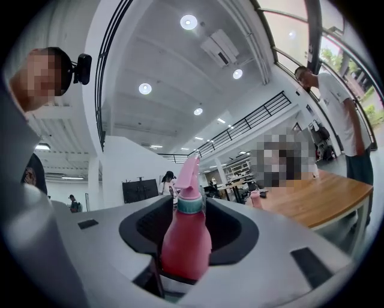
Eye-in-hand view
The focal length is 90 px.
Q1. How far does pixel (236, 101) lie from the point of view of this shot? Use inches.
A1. Maybe 170.5 inches.

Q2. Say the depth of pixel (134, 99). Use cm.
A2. Approximately 316.6 centimeters.

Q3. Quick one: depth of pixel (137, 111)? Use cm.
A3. Around 367.5 centimeters.

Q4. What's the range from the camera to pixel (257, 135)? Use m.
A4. Depth: 3.498 meters.

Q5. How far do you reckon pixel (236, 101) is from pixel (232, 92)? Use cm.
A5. Just about 64.9 centimeters.

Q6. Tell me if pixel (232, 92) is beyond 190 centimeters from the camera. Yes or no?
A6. Yes

